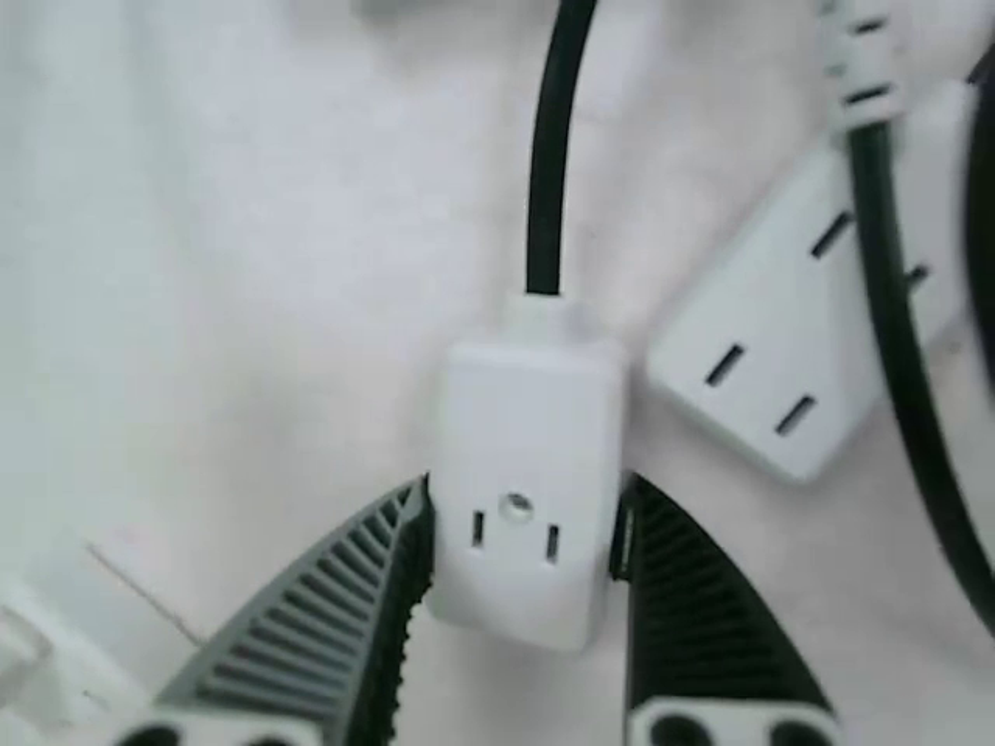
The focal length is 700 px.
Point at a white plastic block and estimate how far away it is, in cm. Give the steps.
Position in the image: (526, 467)
Opposite edges: (505, 636), (548, 299)
Apparent size = sqrt((548 - 505)^2 + (636 - 299)^2) = 340 px
Real size: about 5.3 cm
Distance from the camera = focal length * real size / apparent size = 700 * 5.3 / 340 = 10.9 cm
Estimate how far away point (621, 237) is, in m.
0.12
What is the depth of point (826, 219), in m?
0.10
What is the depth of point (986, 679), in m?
0.13
